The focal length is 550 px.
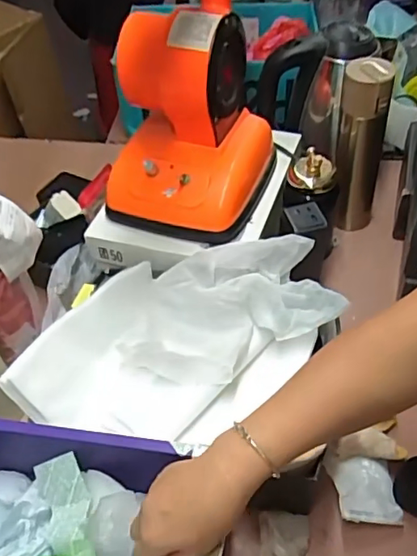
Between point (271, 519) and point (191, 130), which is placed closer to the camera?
point (271, 519)

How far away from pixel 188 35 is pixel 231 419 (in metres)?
0.429

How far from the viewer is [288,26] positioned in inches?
40.16

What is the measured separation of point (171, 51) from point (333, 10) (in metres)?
0.715

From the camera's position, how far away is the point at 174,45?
0.661m

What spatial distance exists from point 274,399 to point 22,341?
418 millimetres

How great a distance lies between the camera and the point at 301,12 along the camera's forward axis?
110.3 cm

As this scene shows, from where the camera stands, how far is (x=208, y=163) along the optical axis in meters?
0.716

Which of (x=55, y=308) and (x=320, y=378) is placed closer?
(x=320, y=378)

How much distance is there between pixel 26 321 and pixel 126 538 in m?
0.342

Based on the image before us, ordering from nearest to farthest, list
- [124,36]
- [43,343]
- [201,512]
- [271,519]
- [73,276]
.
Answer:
1. [201,512]
2. [271,519]
3. [43,343]
4. [124,36]
5. [73,276]

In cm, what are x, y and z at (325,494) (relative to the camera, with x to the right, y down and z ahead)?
(12.7, 23.5, 55.7)

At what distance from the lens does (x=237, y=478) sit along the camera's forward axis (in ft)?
1.283

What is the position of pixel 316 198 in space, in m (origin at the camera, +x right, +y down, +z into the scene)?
(0.146, -0.103, 0.749)

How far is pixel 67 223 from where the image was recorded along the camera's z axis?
0.818 m

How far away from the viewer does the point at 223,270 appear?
65.9 cm

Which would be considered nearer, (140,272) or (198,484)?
(198,484)

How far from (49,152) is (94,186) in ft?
1.318

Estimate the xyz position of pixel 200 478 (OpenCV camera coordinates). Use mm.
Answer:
(-6, 153, 400)

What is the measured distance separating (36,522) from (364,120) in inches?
24.46

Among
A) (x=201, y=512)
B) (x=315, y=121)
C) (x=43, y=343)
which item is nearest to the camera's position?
(x=201, y=512)

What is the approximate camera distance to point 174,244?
2.351ft

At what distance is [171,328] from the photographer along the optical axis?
25.28 inches
